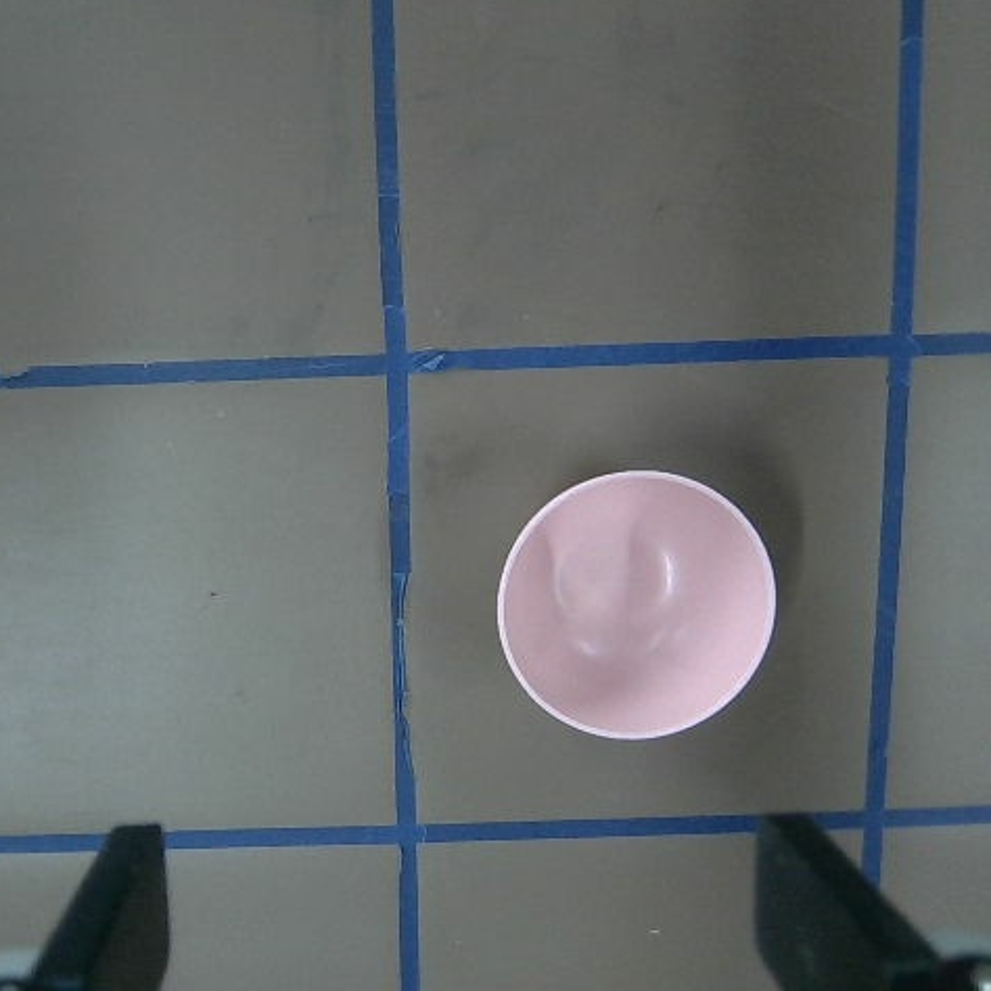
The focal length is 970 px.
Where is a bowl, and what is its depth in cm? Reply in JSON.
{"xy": [634, 603], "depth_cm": 47.0}
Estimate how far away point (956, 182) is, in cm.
44.0
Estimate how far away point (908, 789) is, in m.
0.49
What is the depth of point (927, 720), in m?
0.48
